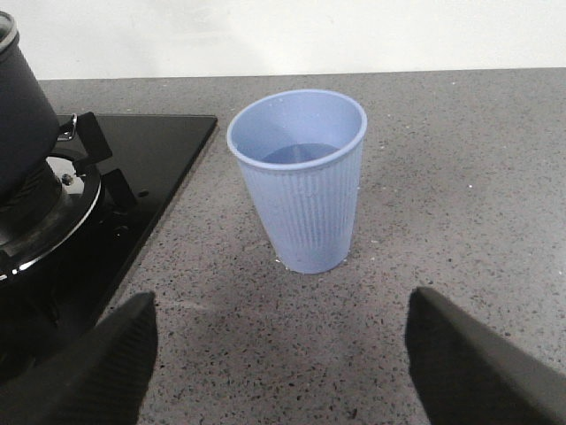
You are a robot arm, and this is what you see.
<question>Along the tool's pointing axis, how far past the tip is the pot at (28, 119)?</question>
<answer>Estimated 22.6 cm.</answer>
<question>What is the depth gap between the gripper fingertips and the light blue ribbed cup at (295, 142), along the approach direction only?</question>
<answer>It's 17.8 cm.</answer>
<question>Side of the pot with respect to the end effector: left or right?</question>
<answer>From what I can see, left.</answer>
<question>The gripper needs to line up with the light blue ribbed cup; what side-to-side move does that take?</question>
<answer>Around 0.8 cm to the right.</answer>
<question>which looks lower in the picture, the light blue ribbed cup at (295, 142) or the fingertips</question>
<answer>In the picture, the fingertips appear lower than the light blue ribbed cup at (295, 142).</answer>
